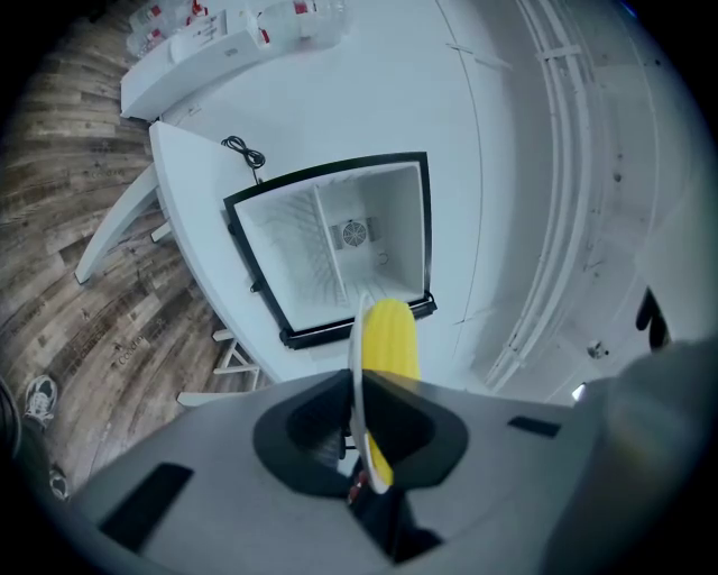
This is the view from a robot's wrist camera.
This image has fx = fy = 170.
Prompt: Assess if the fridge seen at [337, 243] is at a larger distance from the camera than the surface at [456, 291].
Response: No

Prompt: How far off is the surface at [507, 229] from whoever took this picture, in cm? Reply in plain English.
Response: The distance from the camera to the surface at [507, 229] is 124.4 centimetres.

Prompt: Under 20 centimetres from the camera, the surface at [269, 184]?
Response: No

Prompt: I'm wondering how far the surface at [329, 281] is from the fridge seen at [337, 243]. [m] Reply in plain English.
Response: The distance separating the fridge seen at [337, 243] and the surface at [329, 281] is roughly 0.154 metres.

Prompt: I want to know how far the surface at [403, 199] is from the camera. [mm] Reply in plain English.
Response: The estimated depth of the surface at [403, 199] from the camera is 428 millimetres.

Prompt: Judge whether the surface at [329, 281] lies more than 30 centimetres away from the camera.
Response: Yes

